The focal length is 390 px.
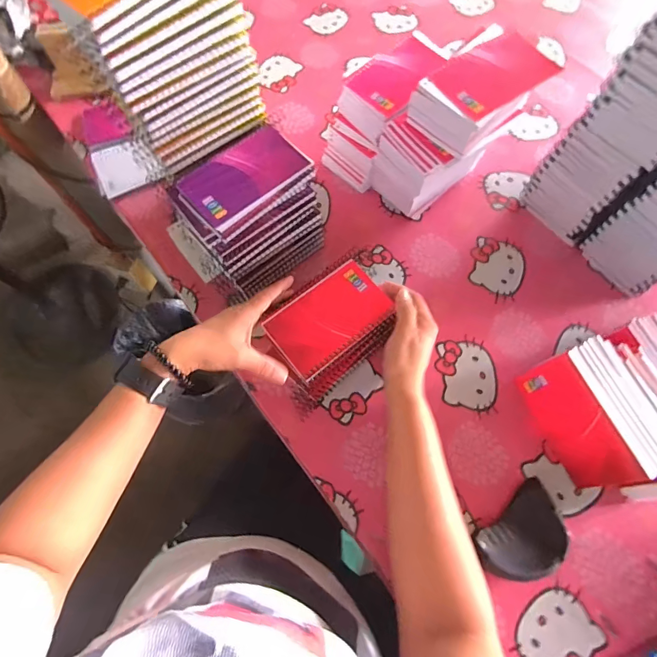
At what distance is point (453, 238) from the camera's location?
535mm

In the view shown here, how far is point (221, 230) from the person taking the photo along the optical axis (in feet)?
1.33

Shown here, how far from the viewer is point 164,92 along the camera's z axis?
36.1 cm

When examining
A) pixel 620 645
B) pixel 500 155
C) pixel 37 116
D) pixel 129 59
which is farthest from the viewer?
pixel 37 116

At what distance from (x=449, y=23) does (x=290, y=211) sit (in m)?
0.55

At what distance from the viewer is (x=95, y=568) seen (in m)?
0.87

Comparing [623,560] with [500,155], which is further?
[500,155]

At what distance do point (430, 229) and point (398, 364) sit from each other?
0.24m

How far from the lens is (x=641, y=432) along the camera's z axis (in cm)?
37.2

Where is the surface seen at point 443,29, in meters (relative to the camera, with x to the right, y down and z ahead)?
(0.206, -0.533, 0.693)

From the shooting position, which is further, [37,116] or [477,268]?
[37,116]

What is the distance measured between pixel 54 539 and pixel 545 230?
64.5 centimetres

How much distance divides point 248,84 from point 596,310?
0.49 meters

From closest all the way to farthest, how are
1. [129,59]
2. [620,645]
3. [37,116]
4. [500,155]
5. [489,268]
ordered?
1. [129,59]
2. [620,645]
3. [489,268]
4. [500,155]
5. [37,116]

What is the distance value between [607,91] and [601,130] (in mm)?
38

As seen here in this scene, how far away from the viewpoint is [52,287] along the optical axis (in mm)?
1422

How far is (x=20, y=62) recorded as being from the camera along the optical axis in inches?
25.26

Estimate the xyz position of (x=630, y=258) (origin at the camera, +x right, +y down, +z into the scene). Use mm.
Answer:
(368, -86, 475)

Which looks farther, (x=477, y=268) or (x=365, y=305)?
(x=477, y=268)

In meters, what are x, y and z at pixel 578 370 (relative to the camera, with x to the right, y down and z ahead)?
(0.253, 0.043, 0.393)

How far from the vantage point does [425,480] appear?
1.190 ft

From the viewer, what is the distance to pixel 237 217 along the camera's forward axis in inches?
16.11

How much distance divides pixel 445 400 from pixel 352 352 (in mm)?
127
